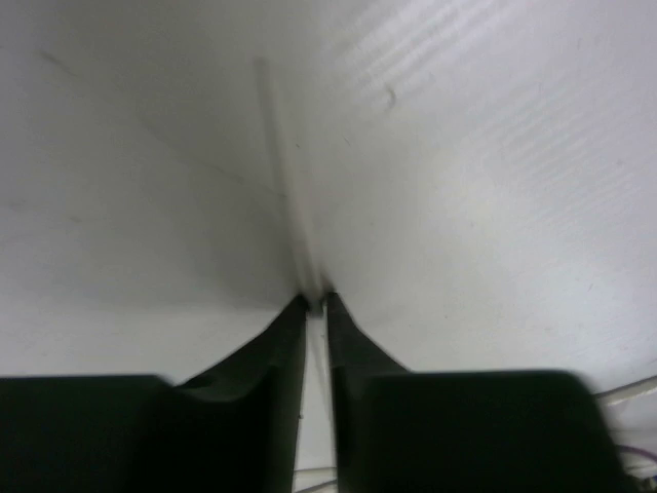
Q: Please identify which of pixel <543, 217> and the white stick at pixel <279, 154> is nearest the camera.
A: the white stick at pixel <279, 154>
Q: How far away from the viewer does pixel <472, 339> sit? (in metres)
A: around 0.195 m
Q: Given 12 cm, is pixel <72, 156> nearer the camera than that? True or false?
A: true
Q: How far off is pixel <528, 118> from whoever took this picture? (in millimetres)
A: around 103 mm
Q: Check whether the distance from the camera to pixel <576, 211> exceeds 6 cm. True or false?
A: true
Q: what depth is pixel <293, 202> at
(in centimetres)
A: around 11.3 cm
